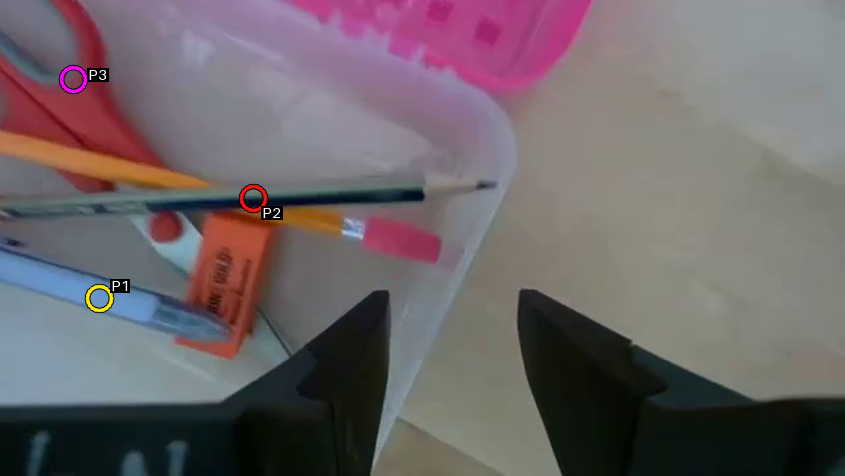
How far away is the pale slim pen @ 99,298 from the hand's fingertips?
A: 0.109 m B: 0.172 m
A
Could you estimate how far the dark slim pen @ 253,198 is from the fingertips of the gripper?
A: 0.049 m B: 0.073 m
B
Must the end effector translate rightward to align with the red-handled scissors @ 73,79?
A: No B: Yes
A
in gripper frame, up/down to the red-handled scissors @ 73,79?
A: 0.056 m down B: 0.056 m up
B
